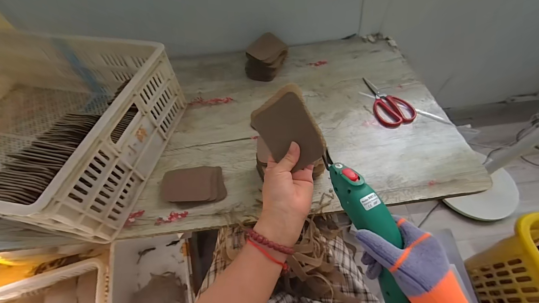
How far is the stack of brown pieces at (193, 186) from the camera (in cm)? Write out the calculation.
Edge pixels: (160, 185), (224, 185)
Actual span ≈ 14.2 cm
Apparent span = 224 - 160 = 64 px
Focal length ≈ 230 px
Depth = focal length · actual span / apparent span = 230 · 14.2 / 64 = 51.0 cm
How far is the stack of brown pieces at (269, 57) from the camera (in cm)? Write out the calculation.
Edge pixels: (266, 32), (266, 81)
Actual span ≈ 14.9 cm
Apparent span = 81 - 32 = 49 px
Depth = focal length · actual span / apparent span = 230 · 14.9 / 49 = 69.9 cm
